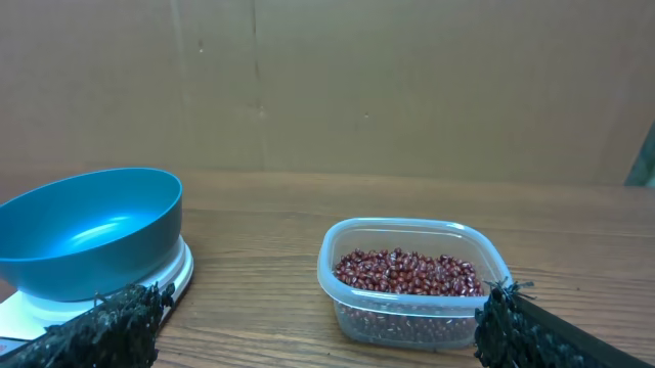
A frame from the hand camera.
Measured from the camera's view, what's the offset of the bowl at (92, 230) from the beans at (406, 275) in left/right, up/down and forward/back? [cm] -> left: 34.1, then up: 3.2, then forward: 6.6
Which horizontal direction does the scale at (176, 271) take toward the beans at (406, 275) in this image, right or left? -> right
